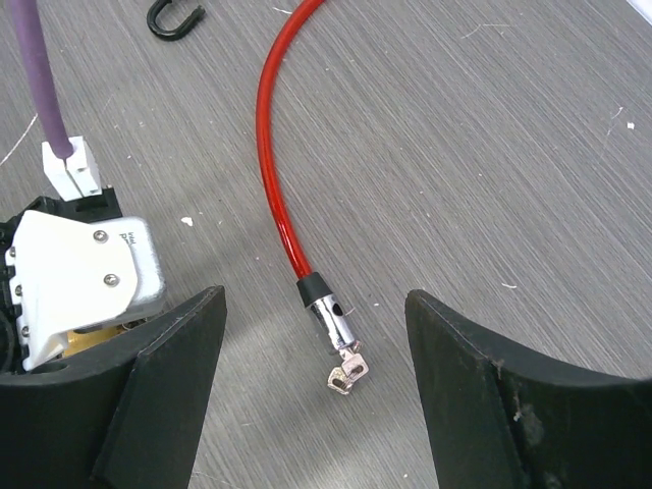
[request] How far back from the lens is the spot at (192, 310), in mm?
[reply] It's roughly 116 millimetres from the lens.
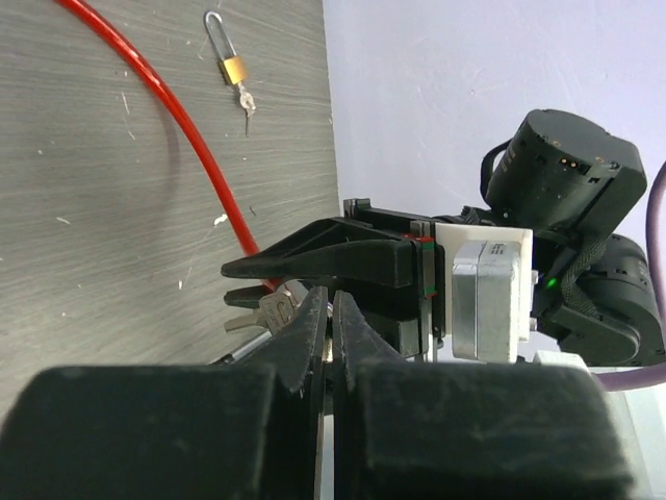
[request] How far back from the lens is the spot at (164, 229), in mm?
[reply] It's roughly 384 millimetres from the lens.
